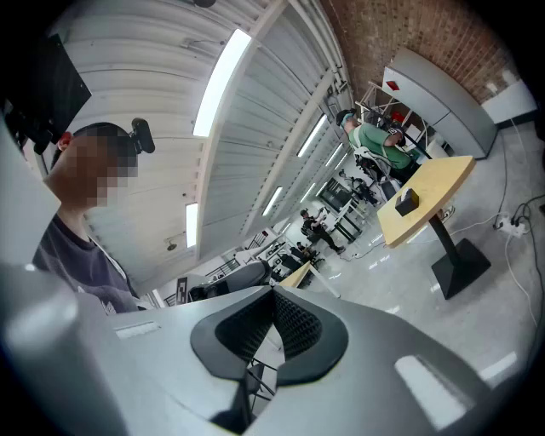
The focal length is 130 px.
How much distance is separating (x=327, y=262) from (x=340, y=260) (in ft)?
2.35

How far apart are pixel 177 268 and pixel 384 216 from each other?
14.628 ft

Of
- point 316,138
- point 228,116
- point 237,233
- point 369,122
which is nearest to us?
point 228,116

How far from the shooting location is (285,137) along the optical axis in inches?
104.83

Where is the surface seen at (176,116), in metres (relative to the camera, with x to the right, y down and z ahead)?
(-1.087, -1.187, 1.012)

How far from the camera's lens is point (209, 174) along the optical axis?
69.60 inches

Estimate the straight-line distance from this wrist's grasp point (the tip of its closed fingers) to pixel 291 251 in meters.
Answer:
4.67

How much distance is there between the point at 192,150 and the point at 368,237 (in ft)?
12.03

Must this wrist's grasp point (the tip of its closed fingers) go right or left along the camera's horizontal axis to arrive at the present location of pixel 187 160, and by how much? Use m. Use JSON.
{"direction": "left", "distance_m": 1.194}

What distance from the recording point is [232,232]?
13.710ft

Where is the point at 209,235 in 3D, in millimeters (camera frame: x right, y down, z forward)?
(-1720, 384, 3306)

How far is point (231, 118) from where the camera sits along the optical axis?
1.53 metres

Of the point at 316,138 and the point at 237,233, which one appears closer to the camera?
the point at 316,138

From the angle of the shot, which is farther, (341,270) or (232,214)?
(232,214)

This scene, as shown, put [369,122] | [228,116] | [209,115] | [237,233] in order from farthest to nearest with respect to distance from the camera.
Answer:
[237,233] → [369,122] → [228,116] → [209,115]

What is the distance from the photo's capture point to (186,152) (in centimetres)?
142.6

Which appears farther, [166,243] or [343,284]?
[166,243]

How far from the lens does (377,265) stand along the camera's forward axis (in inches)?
60.04

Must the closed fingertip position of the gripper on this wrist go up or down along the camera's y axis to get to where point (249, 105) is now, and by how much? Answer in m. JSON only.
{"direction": "up", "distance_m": 1.779}

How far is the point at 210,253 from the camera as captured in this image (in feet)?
13.15

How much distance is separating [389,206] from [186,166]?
236.7 centimetres

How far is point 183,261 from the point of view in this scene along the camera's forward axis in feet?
10.22

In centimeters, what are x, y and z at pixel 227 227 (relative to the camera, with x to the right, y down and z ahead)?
(-135.6, 19.4, 374.5)

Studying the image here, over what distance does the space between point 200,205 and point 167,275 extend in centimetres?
263.6

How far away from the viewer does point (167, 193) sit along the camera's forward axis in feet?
5.30

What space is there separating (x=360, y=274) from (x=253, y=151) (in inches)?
113.88

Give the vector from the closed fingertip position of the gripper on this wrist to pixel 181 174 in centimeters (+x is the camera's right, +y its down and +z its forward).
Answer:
(-133.3, -73.4, 150.3)
